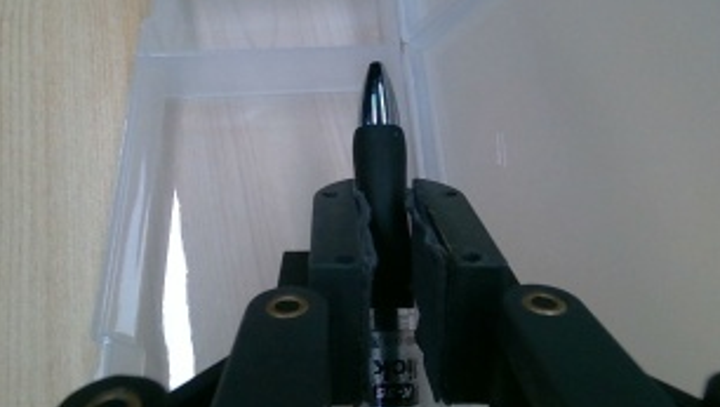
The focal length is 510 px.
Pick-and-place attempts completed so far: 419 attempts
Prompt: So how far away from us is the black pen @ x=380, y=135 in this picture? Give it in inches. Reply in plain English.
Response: Roughly 3.9 inches from the viewpoint.

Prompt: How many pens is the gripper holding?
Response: The gripper is holding one pen.

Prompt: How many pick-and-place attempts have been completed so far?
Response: So far, 419 attempts have been completed.

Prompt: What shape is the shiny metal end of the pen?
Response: A tapered cone

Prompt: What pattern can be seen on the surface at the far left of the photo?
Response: Wood grain

